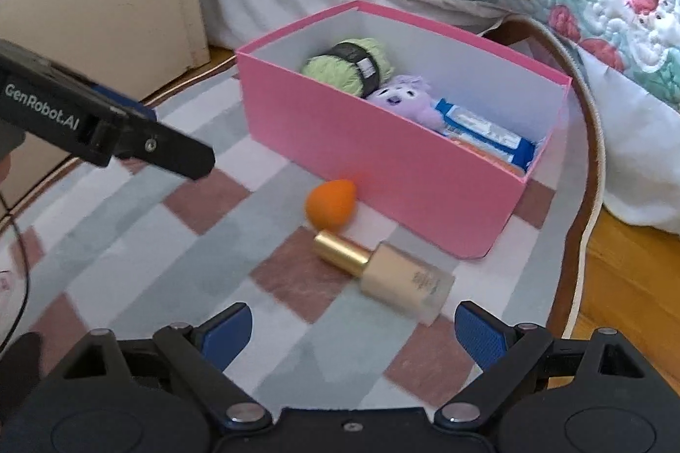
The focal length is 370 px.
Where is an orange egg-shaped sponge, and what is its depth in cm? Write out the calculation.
Pixel: (331, 203)
Endpoints: (305, 205), (355, 205)
Span in the image = 355 − 305 = 50 px
Actual span ≈ 4.2 cm
Depth = focal length × actual span / span in the image = 370 × 4.2 / 50 = 31.1 cm
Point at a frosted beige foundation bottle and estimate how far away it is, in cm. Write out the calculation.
Pixel: (415, 287)
Endpoints: (314, 240), (444, 302)
Span in the image = √((444 − 314)² + (302 − 240)²) = 144 px
Actual span ≈ 10.8 cm
Depth = focal length × actual span / span in the image = 370 × 10.8 / 144 = 27.8 cm
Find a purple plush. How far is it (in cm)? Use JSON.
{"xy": [404, 95], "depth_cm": 37.9}
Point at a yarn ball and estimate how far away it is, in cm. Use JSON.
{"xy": [328, 69], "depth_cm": 36.4}
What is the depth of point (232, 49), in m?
0.527
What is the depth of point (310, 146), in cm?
33.2
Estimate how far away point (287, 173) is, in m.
0.359
